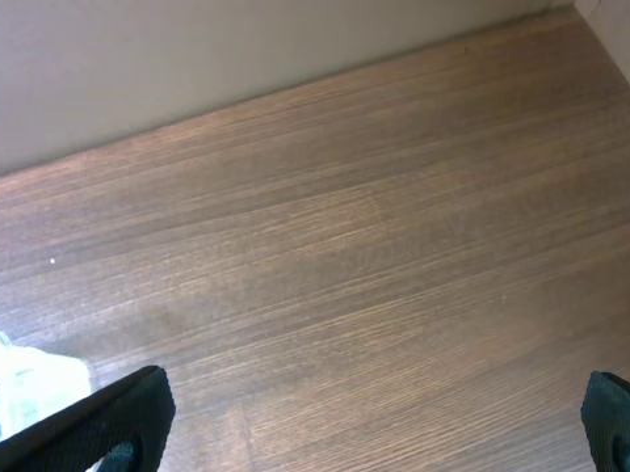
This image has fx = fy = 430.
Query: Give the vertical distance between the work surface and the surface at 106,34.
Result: 116 mm
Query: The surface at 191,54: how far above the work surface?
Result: 75 mm
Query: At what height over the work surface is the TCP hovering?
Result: 280 mm
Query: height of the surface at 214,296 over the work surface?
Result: 0 mm
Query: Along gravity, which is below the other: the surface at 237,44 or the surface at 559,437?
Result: the surface at 559,437
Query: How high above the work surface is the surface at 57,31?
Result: 130 mm
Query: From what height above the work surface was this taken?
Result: 381 mm
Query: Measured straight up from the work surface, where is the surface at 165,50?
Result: 86 mm
